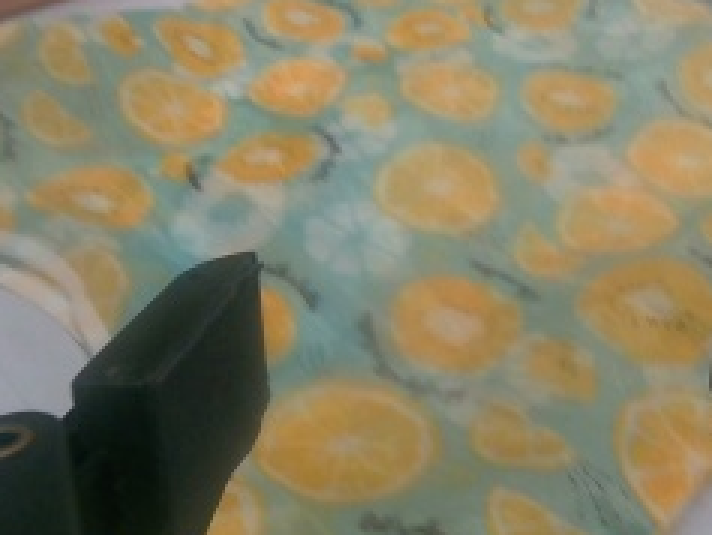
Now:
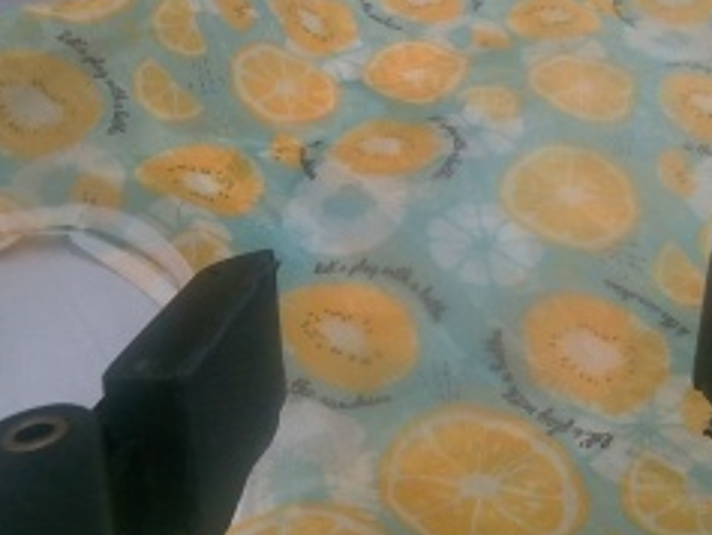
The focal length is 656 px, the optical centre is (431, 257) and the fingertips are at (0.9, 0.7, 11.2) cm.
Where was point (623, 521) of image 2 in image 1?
[467, 456]
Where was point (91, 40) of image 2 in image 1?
out of view
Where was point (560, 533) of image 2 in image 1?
[411, 472]
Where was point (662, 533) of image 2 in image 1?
[497, 461]
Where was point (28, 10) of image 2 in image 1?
out of view
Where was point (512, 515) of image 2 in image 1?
[371, 464]
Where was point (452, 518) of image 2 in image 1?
[317, 472]
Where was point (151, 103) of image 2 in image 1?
[40, 131]
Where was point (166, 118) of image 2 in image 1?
[56, 144]
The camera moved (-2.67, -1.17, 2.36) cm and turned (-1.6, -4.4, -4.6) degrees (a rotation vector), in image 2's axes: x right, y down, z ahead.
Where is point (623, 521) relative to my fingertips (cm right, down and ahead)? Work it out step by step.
Match in image 1: (467, 456)
Lens distortion: small
Corrected for the turn = (467, 456) rotated by (1.6, 4.4, 4.6) degrees = (502, 442)
Disparity in x = 502 − 623 = -121 px
Pixels from centre = 502 − 431 = 71 px
Depth = (focal length × move right − pixels from centre × move ahead) ÷ disparity = (656 × (-2.67) − 71 × 2.36) ÷ (-121) = (-1751.52 − 167.56) ÷ (-121) = -1919.08 ÷ (-121) = 15.9 cm
Right of the camera = (x − centre x) × depth ÷ focal length = (623 − 431) × 15.9 ÷ 656 = 4.7 cm
Down from the camera = (y − centre y) × depth ÷ focal length = (521 − 257) × 15.9 ÷ 656 = 6.4 cm
From the fingertips = (right, down, depth) − fingertips = (4.7, 6.4, 15.9) − (0.9, 0.7, 11.2) = (3.8, 5.7, 4.7) cm
If I closed now, would that point be between the fingertips? no
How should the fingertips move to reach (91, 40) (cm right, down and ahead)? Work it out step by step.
Match in image 1: out of view, so can't triangulate
Depth by eye ≈ 26.3 cm
Right of the camera ≈ -13.8 cm
Down from the camera ≈ -8.8 cm
From the fingertips = (right, down, depth) − fingertips = (-13.8, -8.8, 26.3) − (0.9, 0.7, 11.2) = (-14.7, -9.5, 15.1) cm
If I closed now, would that point be between the fingertips? no
